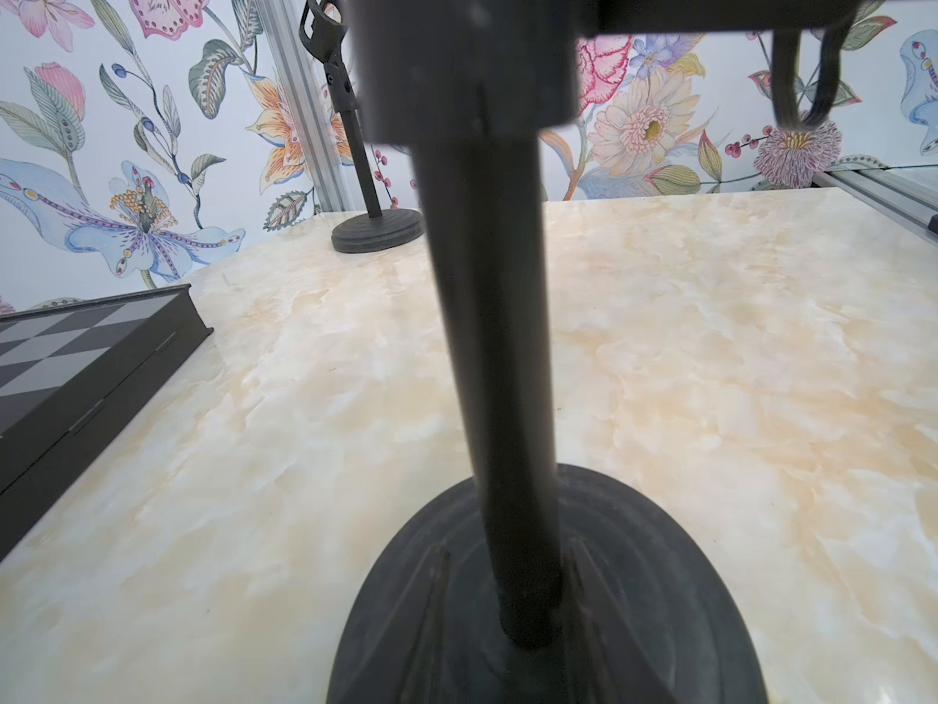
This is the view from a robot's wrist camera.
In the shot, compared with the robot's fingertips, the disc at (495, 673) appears lower.
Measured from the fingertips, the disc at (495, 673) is 0.020 meters away.
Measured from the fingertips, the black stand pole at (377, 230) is 0.425 meters away.
